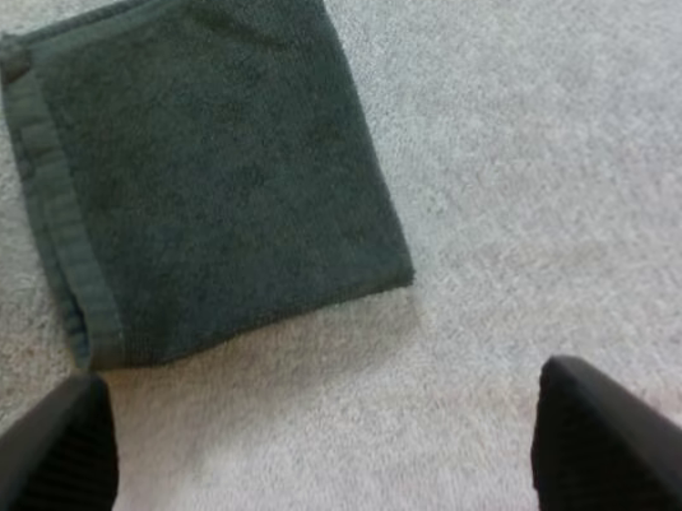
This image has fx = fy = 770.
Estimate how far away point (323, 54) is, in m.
0.312
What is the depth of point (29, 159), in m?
0.315
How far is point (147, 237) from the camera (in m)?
0.309
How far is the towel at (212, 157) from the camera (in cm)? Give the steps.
Physical size ≈ 14.0 cm
Opposite edges: (29, 217), (360, 109)
Apparent size = sqrt((360 - 29)^2 + (217 - 109)^2) = 348 px
Depth = focal length * physical size / apparent size = 770 * 14.0 / 348 = 31.0 cm
